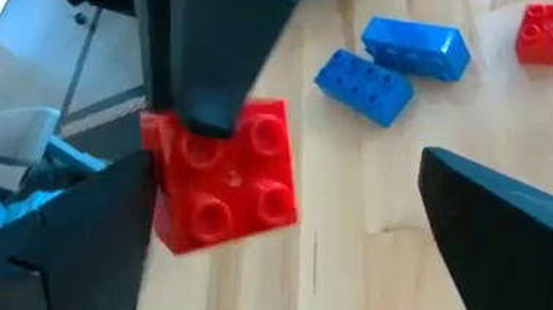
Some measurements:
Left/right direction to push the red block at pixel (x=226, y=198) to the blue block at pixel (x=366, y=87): right.
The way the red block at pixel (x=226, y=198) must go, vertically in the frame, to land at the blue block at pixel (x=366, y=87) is up.
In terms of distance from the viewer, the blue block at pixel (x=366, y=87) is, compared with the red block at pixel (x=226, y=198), farther.
